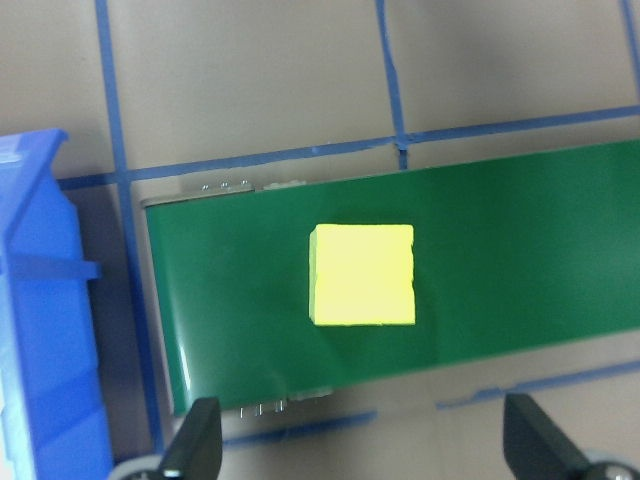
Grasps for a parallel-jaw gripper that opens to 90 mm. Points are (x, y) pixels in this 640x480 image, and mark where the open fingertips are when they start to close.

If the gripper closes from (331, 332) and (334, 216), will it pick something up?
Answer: Yes

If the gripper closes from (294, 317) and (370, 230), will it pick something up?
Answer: No

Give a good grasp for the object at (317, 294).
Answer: [[297, 273], [422, 273]]

